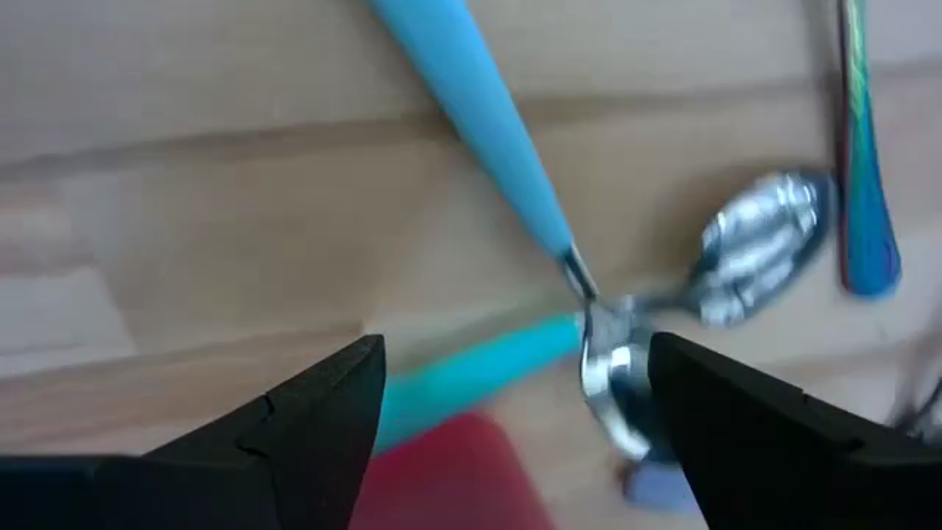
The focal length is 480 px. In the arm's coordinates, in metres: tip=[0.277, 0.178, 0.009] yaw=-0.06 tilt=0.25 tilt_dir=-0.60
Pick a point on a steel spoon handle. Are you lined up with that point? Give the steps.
Steel spoon handle: at (872, 251)
Where the gripper would land: (494, 303)
Offset right in the image ≈ 0.119 m
Offset up in the image ≈ 0.005 m
Image right, in the arm's axes = (cos(yaw), sin(yaw)) = (cos(-0.06), sin(-0.06)) = (0.998, -0.060)
Image up, in the arm's axes = (-sin(yaw), cos(yaw)) = (0.060, 0.998)
Move = offset right × image right + offset up × image up = 0.119 × (0.998, -0.060) + 0.005 × (0.060, 0.998) = (0.119, -0.002) m
Goal = tip + move = (0.277, 0.178) + (0.119, -0.002) = (0.396, 0.176) m
Distance to move = √(0.119² + (-0.002)²) = 0.119 m
Lined up (within 0.02 m)? 0.119 ≥ 0.02, so no
